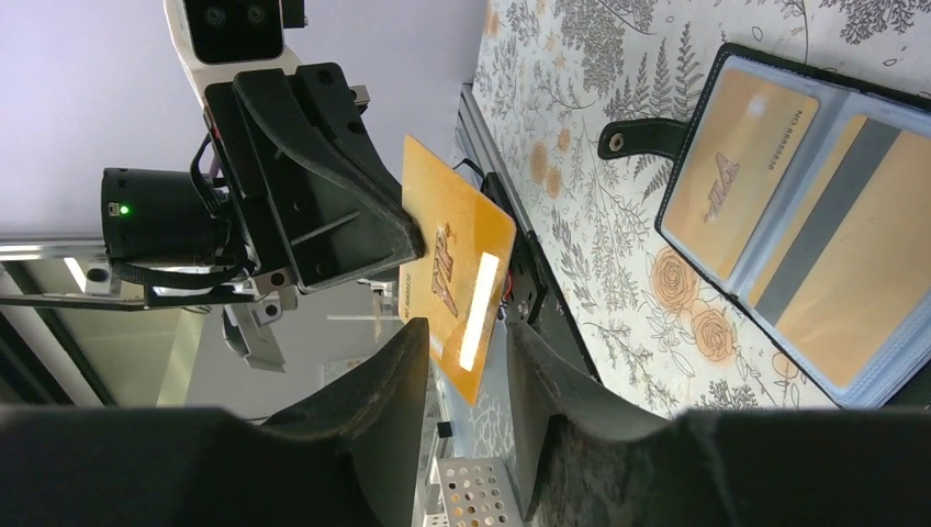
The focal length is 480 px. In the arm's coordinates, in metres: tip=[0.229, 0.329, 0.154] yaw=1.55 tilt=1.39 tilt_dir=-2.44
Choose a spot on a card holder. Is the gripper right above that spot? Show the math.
Card holder: at (793, 216)
Spot straight below the gripper: (472, 327)
Gap right in the image: about -0.009 m (as if seen from straight overhead; perspective puts the point's pixel right of the landing spot)
Gap up in the image: about 0.037 m
Image right, in the arm's axes = (cos(yaw), sin(yaw)) = (cos(1.55), sin(1.55)) = (0.021, 1.000)
Image up, in the arm's axes = (-sin(yaw), cos(yaw)) = (-1.000, 0.021)
Move = gap right * image right + gap up * image up = -0.009 * (0.021, 1.000) + 0.037 * (-1.000, 0.021) = (-0.037, -0.008) m
Target = tip + move = (0.229, 0.329) + (-0.037, -0.008) = (0.192, 0.321) m
Length of the move = sqrt((-0.037)^2 + (-0.008)^2) = 0.038 m
Lined up (within 0.02 m)? 0.038 >= 0.02, so no
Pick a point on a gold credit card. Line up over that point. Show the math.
Gold credit card: at (758, 118)
Spot straight below the gripper: (472, 327)
Gap right in the image: about -0.025 m (as if seen from straight overhead; perspective puts the point's pixel right of the landing spot)
Gap up in the image: about 0.081 m
Image right, in the arm's axes = (cos(yaw), sin(yaw)) = (cos(1.55), sin(1.55)) = (0.021, 1.000)
Image up, in the arm's axes = (-sin(yaw), cos(yaw)) = (-1.000, 0.021)
Move = gap right * image right + gap up * image up = -0.025 * (0.021, 1.000) + 0.081 * (-1.000, 0.021) = (-0.082, -0.023) m
Target = tip + move = (0.229, 0.329) + (-0.082, -0.023) = (0.147, 0.306) m
Length of the move = sqrt((-0.082)^2 + (-0.023)^2) = 0.085 m
Already lined up (within 0.02 m)? 0.085 >= 0.02, so no
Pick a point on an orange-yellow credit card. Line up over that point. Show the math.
Orange-yellow credit card: at (450, 280)
Spot straight below the gripper: (472, 327)
Gap right in the image: about -0.005 m
Gap up in the image: about 0.015 m
Image right, in the arm's axes = (cos(yaw), sin(yaw)) = (cos(1.55), sin(1.55)) = (0.021, 1.000)
Image up, in the arm's axes = (-sin(yaw), cos(yaw)) = (-1.000, 0.021)
Move = gap right * image right + gap up * image up = -0.005 * (0.021, 1.000) + 0.015 * (-1.000, 0.021) = (-0.015, -0.005) m
Target = tip + move = (0.229, 0.329) + (-0.015, -0.005) = (0.214, 0.324) m
Length of the move = sqrt((-0.015)^2 + (-0.005)^2) = 0.016 m
Already lined up (within 0.02 m)? 0.016 < 0.02, so yes
